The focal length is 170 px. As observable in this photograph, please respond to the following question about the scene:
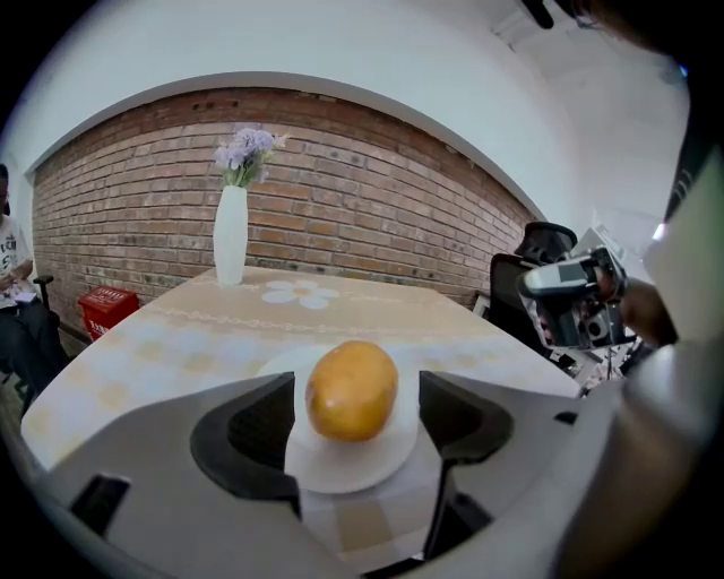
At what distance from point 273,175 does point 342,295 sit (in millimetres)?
536

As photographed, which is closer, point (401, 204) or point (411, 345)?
point (411, 345)

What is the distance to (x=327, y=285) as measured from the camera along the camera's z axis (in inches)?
18.67

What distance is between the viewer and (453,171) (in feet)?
2.310

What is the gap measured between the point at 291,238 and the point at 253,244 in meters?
0.151

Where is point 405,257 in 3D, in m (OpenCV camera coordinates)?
(0.208, -0.154, 0.794)

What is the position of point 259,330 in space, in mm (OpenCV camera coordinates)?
(-145, 59, 219)

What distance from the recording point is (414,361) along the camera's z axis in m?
0.228

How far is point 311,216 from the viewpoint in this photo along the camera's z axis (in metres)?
0.622

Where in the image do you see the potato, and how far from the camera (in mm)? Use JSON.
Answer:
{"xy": [352, 389], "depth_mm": 96}

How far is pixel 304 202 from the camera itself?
0.598 meters

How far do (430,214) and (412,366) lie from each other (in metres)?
0.759

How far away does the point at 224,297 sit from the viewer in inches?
10.79

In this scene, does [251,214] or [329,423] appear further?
[251,214]

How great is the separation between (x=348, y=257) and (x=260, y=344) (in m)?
0.570

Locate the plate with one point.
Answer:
[338, 466]

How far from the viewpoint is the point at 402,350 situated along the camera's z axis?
0.251 metres

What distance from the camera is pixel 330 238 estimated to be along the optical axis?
671 millimetres

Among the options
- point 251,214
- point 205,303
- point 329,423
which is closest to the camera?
point 329,423
